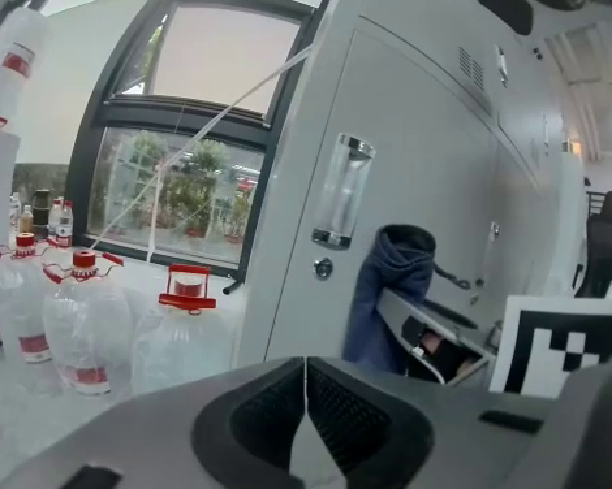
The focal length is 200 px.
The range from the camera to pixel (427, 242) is 18 centimetres.
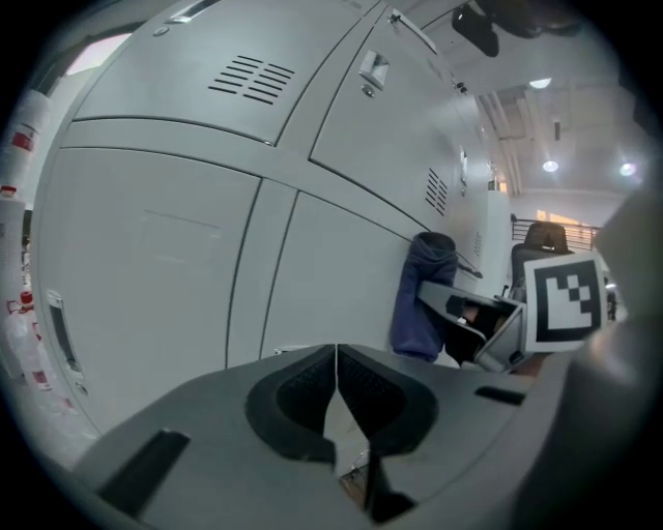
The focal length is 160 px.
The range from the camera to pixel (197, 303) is 10 centimetres.
